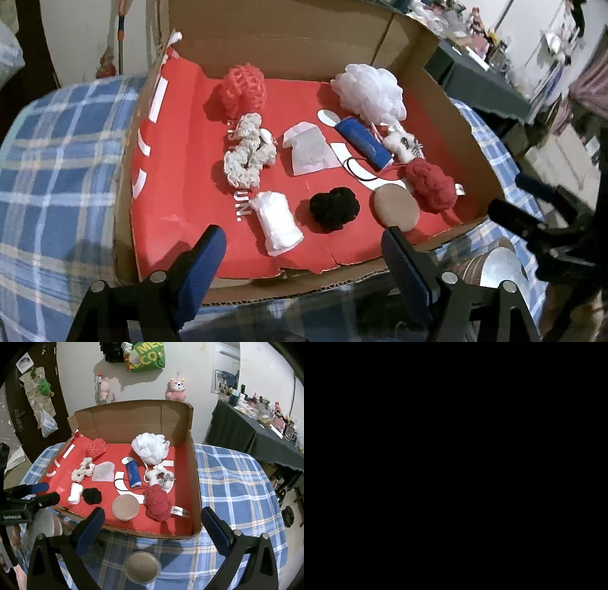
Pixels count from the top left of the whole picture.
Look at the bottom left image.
Let's figure out how wide the blue roll near column 133, row 473 is.
(A) 13 millimetres (B) 26 millimetres (C) 109 millimetres (D) 53 millimetres
-> (B)
The cardboard box near column 196, row 475 and the small white plush near column 159, row 475: which of them is farther from the lens?
(A) the small white plush (B) the cardboard box
-> (A)
Of the two, the round lidded cup near column 142, row 568 and the cream scrunchie near column 83, row 471, which is closest to the camera?
(A) the round lidded cup (B) the cream scrunchie
-> (A)
What distance separates the blue plaid cloth near column 237, row 487 from the camera?
(A) 1071 millimetres (B) 2307 millimetres (C) 497 millimetres (D) 231 millimetres
-> (D)
What's the straight distance from the black scrunchie near column 92, row 495 over to the cream scrunchie near column 83, row 471?
(A) 36 millimetres (B) 56 millimetres (C) 24 millimetres (D) 87 millimetres
-> (D)
